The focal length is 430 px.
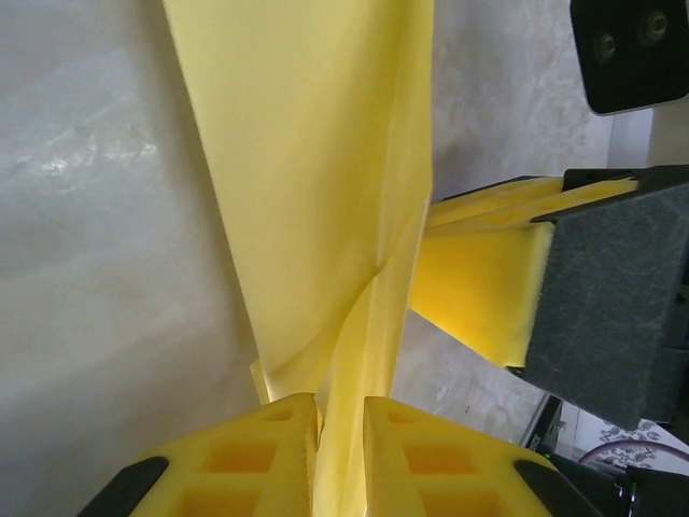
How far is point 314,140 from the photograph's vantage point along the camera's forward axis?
3.85 inches

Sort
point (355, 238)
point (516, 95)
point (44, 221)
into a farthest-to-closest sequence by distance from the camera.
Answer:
point (516, 95), point (355, 238), point (44, 221)

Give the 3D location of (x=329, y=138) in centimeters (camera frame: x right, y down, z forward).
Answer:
(-0.2, -3.0, 10.1)

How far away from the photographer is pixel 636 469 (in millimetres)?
349

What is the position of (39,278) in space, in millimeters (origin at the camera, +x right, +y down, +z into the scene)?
(-43, 2, 61)

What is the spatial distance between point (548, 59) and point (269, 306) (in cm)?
23.3

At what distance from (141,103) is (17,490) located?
0.205 ft

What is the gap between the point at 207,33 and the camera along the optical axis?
73 mm

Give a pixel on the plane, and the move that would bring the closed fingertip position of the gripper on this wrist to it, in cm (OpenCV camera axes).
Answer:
[312, 162], offset (-0.7, -5.7, 0.5)

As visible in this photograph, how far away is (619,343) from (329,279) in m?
0.068

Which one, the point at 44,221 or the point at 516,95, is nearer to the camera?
the point at 44,221

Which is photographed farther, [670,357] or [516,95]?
[516,95]

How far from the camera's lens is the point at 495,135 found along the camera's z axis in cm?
19.3

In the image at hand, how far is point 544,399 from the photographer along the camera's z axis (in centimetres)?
40.9

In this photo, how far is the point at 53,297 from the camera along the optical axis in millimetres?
63

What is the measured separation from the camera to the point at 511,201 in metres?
0.127

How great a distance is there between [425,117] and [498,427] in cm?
23.9

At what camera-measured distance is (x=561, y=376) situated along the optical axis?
0.312ft
